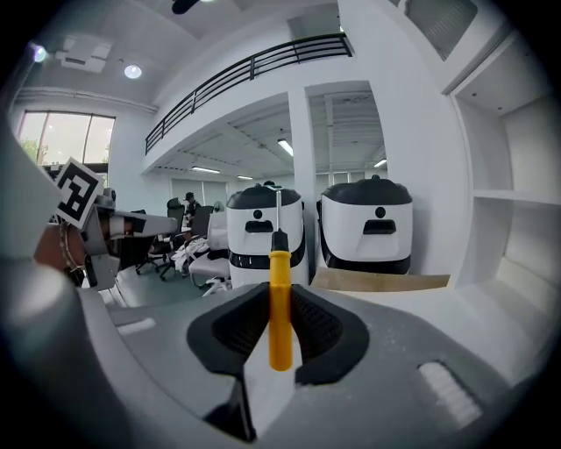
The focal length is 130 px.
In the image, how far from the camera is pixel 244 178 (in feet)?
16.164

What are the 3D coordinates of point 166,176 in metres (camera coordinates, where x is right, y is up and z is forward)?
(-4.268, 1.666, 3.904)

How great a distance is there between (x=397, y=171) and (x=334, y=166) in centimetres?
398.6

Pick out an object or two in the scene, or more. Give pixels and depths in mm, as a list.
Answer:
- screwdriver [280,302]: 97 mm

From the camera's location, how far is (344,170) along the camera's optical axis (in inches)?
172.06

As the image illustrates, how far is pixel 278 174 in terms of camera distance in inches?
199.69

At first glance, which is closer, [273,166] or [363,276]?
[363,276]

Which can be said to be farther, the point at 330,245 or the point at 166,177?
the point at 166,177

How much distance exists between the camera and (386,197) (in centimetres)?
52.3

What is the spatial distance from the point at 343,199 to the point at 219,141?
10.747 ft

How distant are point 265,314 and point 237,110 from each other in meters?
2.211

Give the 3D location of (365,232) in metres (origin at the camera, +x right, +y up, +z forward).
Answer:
(0.396, -0.054, 0.569)

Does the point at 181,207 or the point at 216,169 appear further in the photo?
the point at 216,169

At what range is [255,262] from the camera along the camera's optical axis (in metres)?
0.774

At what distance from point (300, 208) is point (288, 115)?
216.0 cm

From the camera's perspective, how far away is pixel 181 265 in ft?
3.885

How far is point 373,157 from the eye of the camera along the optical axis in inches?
150.08

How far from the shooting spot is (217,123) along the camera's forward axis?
1686 mm
